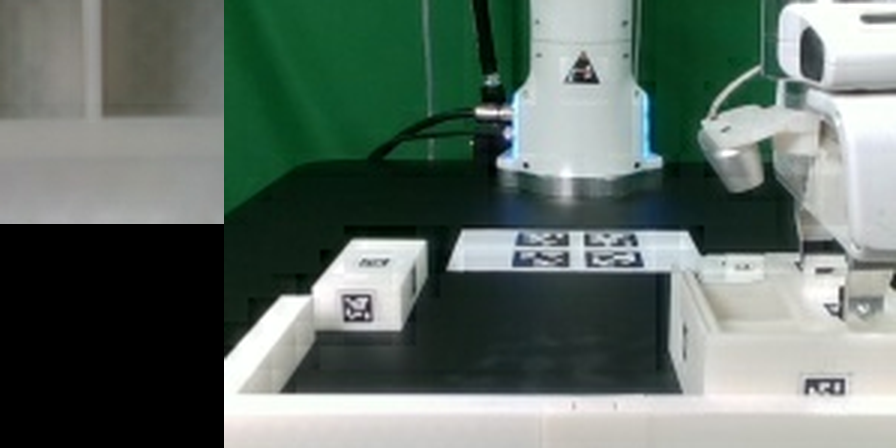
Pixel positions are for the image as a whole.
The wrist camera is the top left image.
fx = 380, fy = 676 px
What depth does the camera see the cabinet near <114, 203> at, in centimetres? 7.9cm or so.
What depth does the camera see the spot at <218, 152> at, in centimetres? 7.9cm or so.
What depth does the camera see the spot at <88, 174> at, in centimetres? 7.7cm or so.
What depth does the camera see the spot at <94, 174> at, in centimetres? 7.7cm or so.
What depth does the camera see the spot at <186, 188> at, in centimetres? 7.9cm or so.
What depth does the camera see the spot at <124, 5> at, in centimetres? 12.4cm or so.
